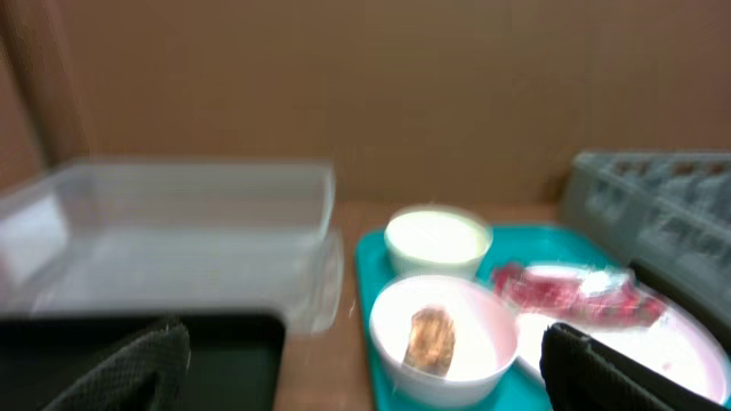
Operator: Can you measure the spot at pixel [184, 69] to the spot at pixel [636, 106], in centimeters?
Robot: 69.4 cm
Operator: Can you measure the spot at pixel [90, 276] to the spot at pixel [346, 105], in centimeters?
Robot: 39.5 cm
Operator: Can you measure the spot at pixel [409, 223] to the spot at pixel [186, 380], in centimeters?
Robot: 28.7 cm
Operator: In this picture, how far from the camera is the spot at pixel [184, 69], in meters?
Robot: 0.546 m
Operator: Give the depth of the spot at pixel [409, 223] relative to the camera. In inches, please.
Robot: 18.3 in
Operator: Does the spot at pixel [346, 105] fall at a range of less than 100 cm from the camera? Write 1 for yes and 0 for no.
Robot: 1
